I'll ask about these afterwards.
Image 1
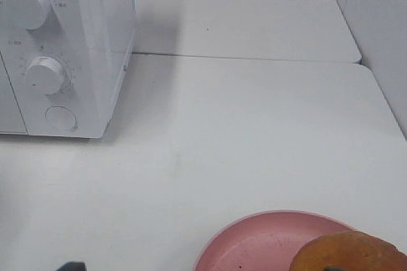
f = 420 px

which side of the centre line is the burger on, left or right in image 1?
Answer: right
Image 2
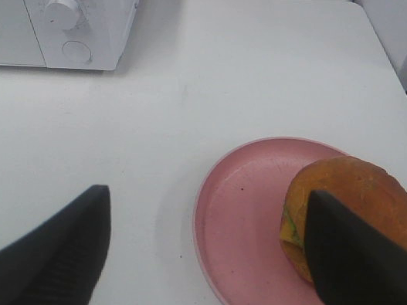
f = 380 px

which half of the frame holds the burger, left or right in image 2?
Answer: right
